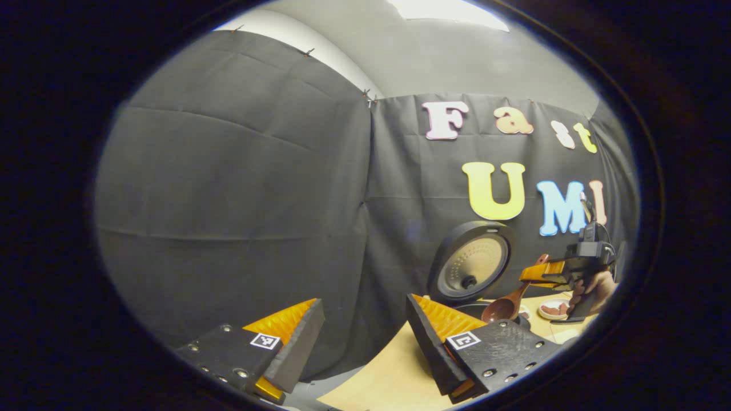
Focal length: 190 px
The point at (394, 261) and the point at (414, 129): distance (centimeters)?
It comes to 87.6 cm.
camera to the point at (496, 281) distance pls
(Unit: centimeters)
Around 39.2 cm.
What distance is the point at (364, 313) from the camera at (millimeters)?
Around 964 mm.
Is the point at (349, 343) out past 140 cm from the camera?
No
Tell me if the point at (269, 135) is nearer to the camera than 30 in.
Yes
